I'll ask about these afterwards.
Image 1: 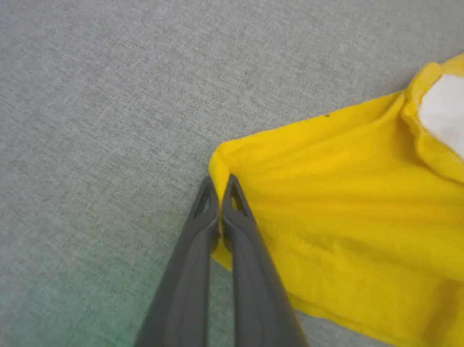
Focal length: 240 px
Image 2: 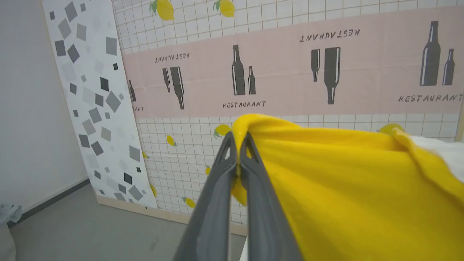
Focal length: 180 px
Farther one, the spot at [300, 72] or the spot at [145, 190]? spot at [145, 190]
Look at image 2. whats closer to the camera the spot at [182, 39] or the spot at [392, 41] spot at [392, 41]
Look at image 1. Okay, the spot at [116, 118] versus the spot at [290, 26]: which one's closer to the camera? spot at [116, 118]
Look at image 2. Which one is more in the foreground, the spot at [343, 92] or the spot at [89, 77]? spot at [343, 92]
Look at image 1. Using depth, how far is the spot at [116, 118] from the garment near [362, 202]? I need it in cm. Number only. 12.1
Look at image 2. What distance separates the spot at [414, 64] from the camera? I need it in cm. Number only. 51.7
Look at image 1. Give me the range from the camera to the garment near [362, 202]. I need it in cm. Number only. 11.6
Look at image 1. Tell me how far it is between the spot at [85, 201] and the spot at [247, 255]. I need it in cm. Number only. 7.0
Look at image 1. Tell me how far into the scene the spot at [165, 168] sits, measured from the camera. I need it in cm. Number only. 10.1
